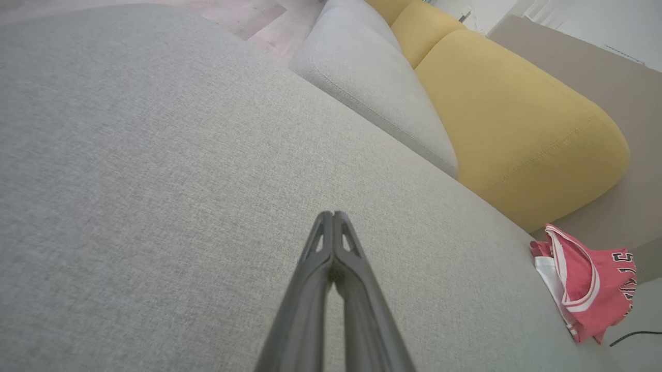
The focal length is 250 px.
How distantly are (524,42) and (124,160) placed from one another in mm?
1800

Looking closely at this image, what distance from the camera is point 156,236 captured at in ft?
0.493

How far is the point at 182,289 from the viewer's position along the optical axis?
144mm

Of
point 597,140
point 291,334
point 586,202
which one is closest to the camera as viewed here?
point 291,334

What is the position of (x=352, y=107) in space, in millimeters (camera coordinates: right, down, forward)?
(53, -225, 629)

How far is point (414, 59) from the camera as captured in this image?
1.579 m

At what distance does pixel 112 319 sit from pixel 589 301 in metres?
0.614

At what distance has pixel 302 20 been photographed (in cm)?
205.0

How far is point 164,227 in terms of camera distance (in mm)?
155

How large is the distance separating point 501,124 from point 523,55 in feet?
2.714

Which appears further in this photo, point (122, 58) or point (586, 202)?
point (586, 202)

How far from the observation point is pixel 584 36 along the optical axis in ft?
4.224

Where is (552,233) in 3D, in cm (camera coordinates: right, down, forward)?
(41.6, 6.8, 46.1)

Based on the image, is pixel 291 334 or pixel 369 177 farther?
pixel 369 177

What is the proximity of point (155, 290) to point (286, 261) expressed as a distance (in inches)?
3.22

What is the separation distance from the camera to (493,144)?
0.758 m

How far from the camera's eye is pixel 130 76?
0.211 meters

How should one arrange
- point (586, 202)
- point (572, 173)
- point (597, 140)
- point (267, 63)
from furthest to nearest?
point (586, 202) → point (572, 173) → point (597, 140) → point (267, 63)

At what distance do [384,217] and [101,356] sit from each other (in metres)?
0.241

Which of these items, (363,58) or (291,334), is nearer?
(291,334)

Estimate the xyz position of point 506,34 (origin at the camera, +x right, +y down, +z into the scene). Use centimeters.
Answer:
(103.2, -96.4, 143.8)

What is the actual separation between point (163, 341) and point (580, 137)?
87.8 centimetres

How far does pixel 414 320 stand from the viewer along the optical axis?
221 millimetres
